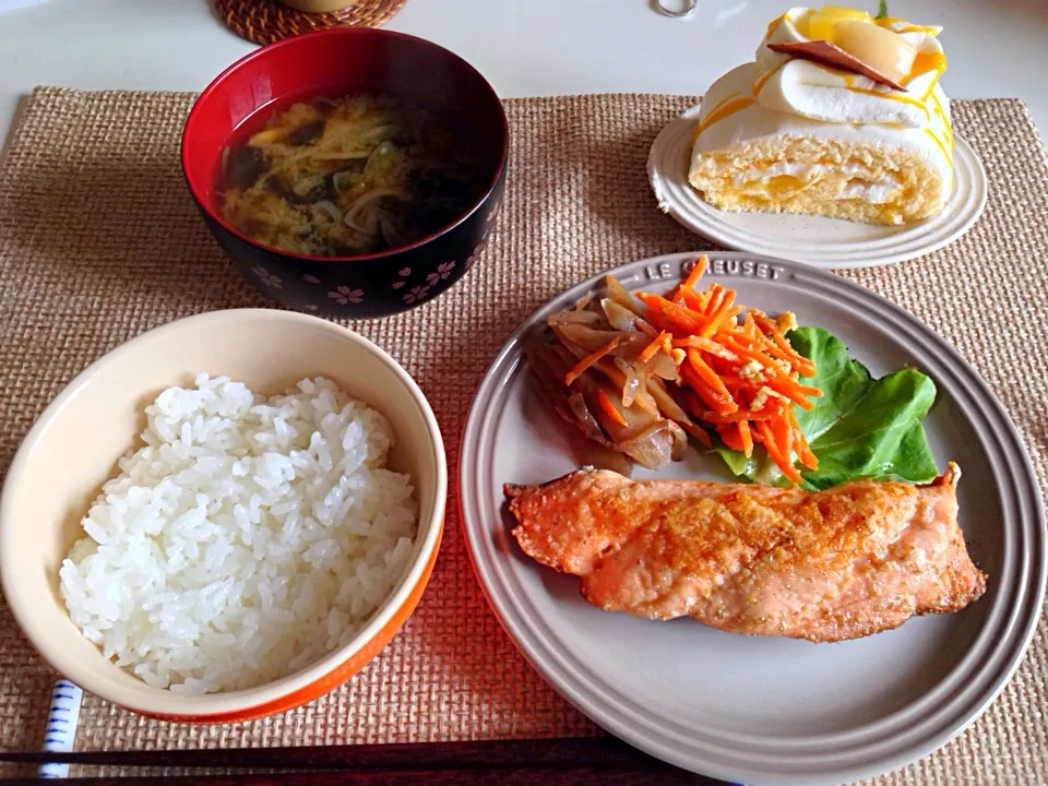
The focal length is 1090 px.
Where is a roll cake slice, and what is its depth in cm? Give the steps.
Pixel: (828, 132)
Edges: (694, 137), (950, 128)
Apparent size = √((950 - 694)² + (137 - 128)²) = 256 px
Real size ≈ 10.9 cm
Depth = focal length · real size / apparent size = 1090 · 10.9 / 256 = 46.4 cm
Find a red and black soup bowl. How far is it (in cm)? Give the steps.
Pixel: (335, 80)
Edges: (230, 67), (466, 266)
Apparent size = √((466 - 230)² + (266 - 67)²) = 309 px
Real size ≈ 12.3 cm
Depth = focal length · real size / apparent size = 1090 · 12.3 / 309 = 43.4 cm
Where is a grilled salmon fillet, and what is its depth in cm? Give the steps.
Pixel: (753, 552)
Edges: (514, 533), (983, 575)
Apparent size = √((983 - 514)² + (575 - 533)²) = 471 px
Real size ≈ 16.4 cm
Depth = focal length · real size / apparent size = 1090 · 16.4 / 471 = 38.0 cm
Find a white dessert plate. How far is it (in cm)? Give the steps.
Pixel: (808, 230)
Edges: (654, 191), (965, 230)
Apparent size = √((965 - 654)² + (230 - 191)²) = 313 px
Real size ≈ 13.8 cm
Depth = focal length · real size / apparent size = 1090 · 13.8 / 313 = 48.1 cm
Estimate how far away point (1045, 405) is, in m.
0.45
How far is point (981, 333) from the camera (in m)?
0.47
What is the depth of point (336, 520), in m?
0.38
